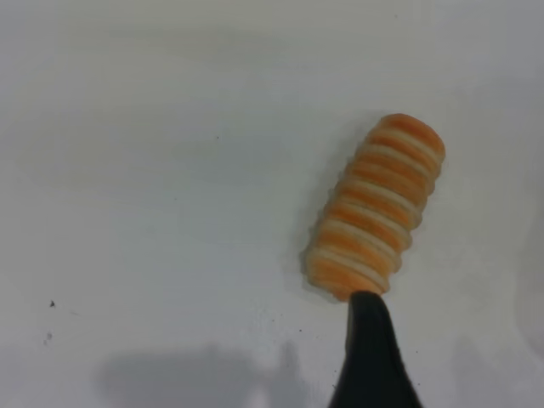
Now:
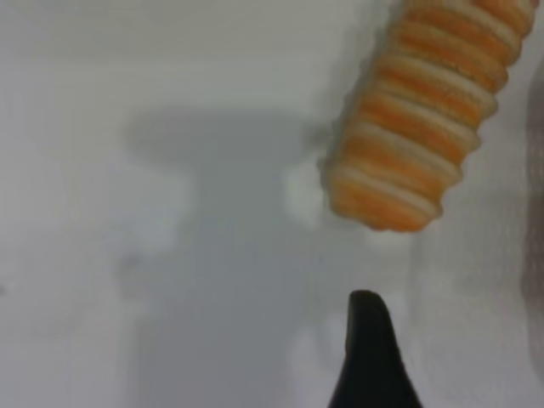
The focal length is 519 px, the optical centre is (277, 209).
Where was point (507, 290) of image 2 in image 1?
[443, 363]
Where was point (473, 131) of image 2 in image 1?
[406, 231]
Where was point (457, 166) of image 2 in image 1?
[397, 253]
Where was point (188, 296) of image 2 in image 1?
[191, 352]
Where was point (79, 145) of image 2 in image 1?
[123, 233]
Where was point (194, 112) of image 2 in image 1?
[209, 216]
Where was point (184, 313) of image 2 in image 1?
[186, 366]
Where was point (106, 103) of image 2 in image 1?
[147, 206]
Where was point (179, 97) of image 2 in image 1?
[200, 205]
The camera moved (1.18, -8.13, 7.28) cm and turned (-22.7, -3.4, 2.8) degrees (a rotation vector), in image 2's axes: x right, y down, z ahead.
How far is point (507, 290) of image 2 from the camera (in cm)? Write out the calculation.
Same point in image 1: (443, 363)
Lens distortion: small
Without the rotation = (443, 363) rotated by (22.7, 3.4, -2.8) degrees = (474, 145)
Disparity in y = 145 - 290 = -145 px
Pixels from centre = 145 - 209 = -64 px
Depth = (focal length * move down - pixels from centre * move ahead) / disparity = (519 * (-8.13) - (-64) * 7.28) / (-145) = (-4219.47 - (-465.92)) / (-145) = -3753.55 / (-145) = 25.9 cm
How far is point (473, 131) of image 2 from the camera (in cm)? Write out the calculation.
Same point in image 1: (406, 231)
Lens distortion: small
Without the rotation = (406, 231) rotated by (22.7, 3.4, -2.8) degrees = (445, 8)
Disparity in y = 8 - 131 = -123 px
Pixels from centre = 8 - 209 = -201 px
Depth = (focal length * move down - pixels from centre * move ahead) / disparity = (519 * (-8.13) - (-201) * 7.28) / (-123) = (-4219.47 - (-1463.28)) / (-123) = -2756.19 / (-123) = 22.4 cm
